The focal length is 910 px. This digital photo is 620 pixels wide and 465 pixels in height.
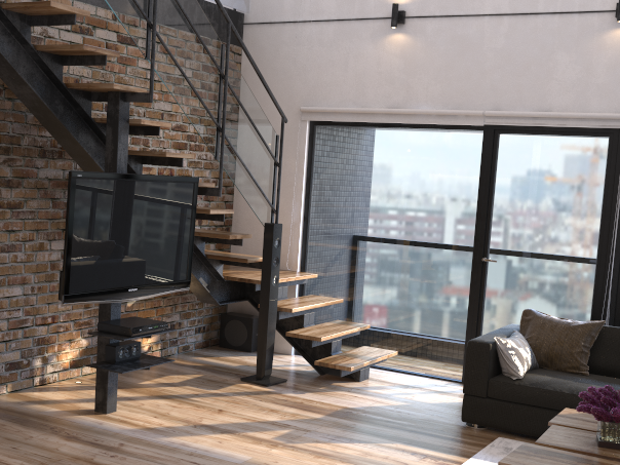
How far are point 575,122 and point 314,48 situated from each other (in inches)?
89.9

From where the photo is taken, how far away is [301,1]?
7.75 meters

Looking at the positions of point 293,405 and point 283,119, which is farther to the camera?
point 283,119

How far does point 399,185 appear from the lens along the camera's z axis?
7510 millimetres

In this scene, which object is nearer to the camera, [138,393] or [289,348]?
[138,393]

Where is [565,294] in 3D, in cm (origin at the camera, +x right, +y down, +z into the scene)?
(192, 47, 691)

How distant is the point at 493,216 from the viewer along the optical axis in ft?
23.5

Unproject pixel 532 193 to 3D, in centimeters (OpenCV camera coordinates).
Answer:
(169, -29, 702)

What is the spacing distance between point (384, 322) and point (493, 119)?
1.87m

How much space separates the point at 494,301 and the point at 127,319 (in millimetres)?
2997

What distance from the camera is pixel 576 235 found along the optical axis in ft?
22.5

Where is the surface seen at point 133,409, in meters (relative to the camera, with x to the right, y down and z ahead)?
(-1.14, 1.14, 5.82)

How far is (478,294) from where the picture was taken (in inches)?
283

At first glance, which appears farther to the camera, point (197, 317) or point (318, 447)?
point (197, 317)

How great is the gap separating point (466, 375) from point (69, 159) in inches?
121

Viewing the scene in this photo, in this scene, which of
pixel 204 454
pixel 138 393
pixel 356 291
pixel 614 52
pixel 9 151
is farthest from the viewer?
pixel 356 291

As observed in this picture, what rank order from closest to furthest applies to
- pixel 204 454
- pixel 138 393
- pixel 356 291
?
pixel 204 454 → pixel 138 393 → pixel 356 291

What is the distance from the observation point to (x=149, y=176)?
5579mm

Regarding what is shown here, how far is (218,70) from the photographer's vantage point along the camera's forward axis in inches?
241

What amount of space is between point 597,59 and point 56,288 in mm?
4195

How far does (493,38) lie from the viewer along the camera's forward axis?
705 cm

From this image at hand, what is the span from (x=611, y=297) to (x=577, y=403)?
4.53 ft

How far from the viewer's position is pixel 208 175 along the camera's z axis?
783 centimetres
